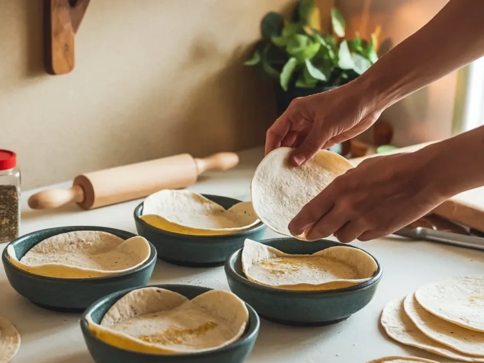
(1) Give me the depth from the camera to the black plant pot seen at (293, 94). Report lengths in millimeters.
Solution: Maybe 1594 mm.
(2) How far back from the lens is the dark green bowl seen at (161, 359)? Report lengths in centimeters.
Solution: That's 97.7 cm.
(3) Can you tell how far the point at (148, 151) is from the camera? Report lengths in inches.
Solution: Its depth is about 62.6 in.
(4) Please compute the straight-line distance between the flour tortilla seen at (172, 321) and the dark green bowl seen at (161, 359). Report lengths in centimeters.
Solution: Around 9.5 cm, point to point.
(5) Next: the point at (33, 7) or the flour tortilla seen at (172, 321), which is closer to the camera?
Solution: The flour tortilla seen at (172, 321) is the nearer one.
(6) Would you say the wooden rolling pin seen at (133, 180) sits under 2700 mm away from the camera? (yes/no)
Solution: Yes
